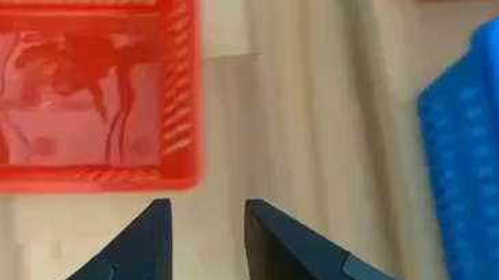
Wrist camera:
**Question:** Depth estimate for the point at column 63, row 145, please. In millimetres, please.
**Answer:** It's about 219 mm away.

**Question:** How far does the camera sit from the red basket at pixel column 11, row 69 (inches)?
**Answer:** Roughly 9 in.

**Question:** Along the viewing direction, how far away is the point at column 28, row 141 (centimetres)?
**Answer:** Somewhere near 22 cm.

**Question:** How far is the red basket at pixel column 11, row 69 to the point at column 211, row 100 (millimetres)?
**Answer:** About 108 mm.

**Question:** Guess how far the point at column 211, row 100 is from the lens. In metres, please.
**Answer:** Approximately 0.24 m.

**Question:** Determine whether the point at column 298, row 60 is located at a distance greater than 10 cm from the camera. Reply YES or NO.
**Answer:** YES

